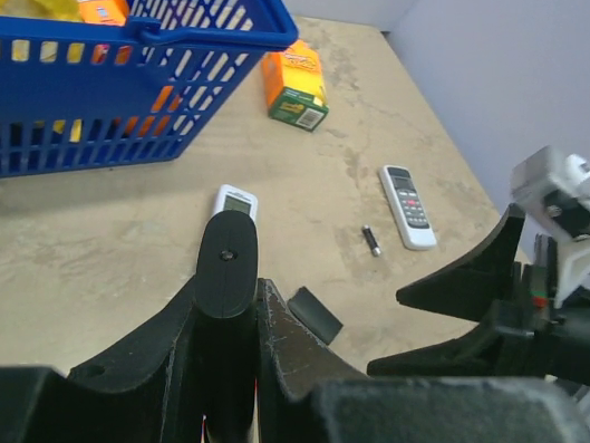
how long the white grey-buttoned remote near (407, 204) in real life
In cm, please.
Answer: Approx. 13.5 centimeters.
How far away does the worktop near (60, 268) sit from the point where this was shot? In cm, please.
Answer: Approx. 38.1 centimeters.
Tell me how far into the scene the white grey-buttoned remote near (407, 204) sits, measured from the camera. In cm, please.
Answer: Approx. 62.5 centimeters.
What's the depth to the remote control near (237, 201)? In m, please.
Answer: Approx. 0.480 meters.
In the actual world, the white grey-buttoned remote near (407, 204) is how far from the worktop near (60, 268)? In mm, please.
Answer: Approx. 464 millimeters.
